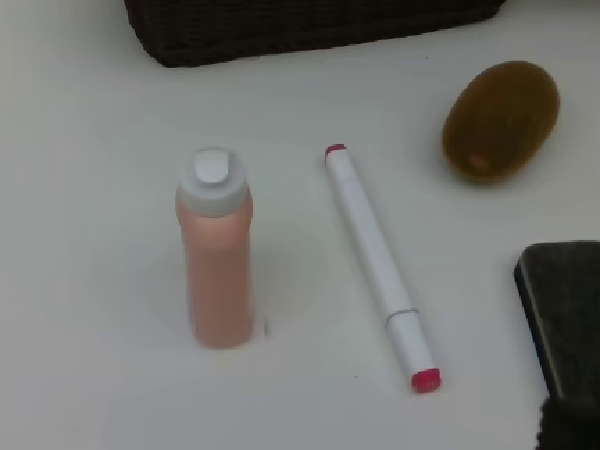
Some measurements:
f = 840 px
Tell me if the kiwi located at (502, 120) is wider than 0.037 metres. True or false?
true
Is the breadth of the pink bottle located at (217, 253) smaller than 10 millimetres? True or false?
false
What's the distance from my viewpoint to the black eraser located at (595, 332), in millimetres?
In camera coordinates, the black eraser located at (595, 332) has a depth of 412 millimetres.
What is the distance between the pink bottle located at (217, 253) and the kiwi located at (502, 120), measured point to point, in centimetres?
distance from the pink bottle located at (217, 253) to the kiwi located at (502, 120) is roughly 19.3 centimetres
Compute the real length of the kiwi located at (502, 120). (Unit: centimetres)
The longest measurement of the kiwi located at (502, 120) is around 7.5 centimetres.
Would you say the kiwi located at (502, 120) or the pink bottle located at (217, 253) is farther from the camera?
Seen from the camera, of the kiwi located at (502, 120) and the pink bottle located at (217, 253) the further one is the kiwi.
